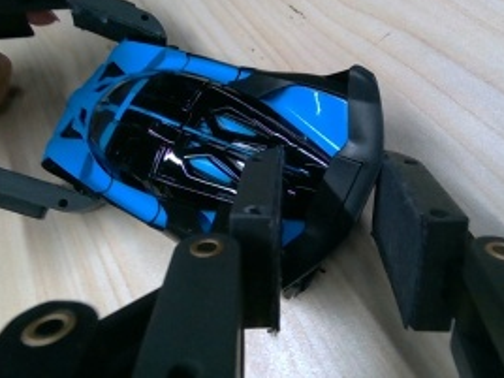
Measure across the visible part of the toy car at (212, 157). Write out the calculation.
True size ≈ 5.0 cm
Edge pixels: (178, 237), (251, 70)
Size in pixels = √((251 − 178)² + (237 − 70)²) = 182 px
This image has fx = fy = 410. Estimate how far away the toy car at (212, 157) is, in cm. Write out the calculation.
Depth = focal length × true size / size in pixels = 410 × 5.0 / 182 = 11.3 cm
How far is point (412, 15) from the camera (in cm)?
16.1
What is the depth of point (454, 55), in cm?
14.6
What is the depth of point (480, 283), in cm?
6.1
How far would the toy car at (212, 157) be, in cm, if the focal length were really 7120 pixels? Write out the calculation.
Depth = focal length × true size / size in pixels = 7120 × 5.0 / 182 = 195.6 cm
